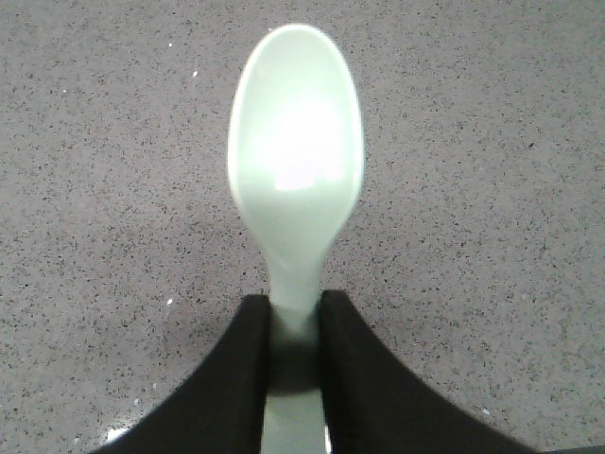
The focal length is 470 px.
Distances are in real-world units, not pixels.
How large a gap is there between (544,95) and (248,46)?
28.1cm

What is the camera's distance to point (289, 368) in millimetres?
113

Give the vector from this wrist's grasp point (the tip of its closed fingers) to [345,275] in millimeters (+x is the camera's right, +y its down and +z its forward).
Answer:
(42, 26, 256)

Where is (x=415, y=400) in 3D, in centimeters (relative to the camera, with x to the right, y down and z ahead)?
(1.9, 3.0, 7.3)

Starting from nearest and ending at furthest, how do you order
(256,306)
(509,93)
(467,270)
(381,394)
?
(381,394)
(256,306)
(467,270)
(509,93)

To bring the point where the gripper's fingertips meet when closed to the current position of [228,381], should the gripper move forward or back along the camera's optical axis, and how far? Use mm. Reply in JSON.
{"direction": "back", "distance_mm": 43}

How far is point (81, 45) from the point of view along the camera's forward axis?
433 millimetres

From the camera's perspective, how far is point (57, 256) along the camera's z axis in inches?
14.59

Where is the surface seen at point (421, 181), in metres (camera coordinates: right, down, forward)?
(0.111, -0.022, 0.407)

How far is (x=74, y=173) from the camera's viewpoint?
1.289 ft

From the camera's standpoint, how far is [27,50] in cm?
42.8

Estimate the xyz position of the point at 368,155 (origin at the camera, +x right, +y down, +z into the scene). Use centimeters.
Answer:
(6.6, -4.5, 41.2)

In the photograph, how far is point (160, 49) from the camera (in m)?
0.436

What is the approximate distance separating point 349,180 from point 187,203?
0.295m

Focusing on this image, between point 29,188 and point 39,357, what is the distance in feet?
0.445

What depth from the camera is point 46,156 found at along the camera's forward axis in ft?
1.301

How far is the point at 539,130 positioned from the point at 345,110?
15.14 inches

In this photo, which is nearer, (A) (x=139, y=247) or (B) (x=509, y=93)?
(A) (x=139, y=247)

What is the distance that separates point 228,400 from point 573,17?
54.2cm

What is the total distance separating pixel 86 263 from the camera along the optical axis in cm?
37.0

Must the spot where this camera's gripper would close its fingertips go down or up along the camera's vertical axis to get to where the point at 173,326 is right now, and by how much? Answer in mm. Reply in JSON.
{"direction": "down", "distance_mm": 62}

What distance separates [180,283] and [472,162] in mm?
270

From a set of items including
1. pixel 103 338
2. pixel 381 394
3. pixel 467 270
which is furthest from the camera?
pixel 467 270

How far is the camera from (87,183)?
0.391 metres

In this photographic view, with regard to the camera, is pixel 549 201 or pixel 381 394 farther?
pixel 549 201

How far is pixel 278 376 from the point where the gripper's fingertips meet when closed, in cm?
1.4

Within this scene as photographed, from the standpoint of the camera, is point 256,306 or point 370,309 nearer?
point 256,306
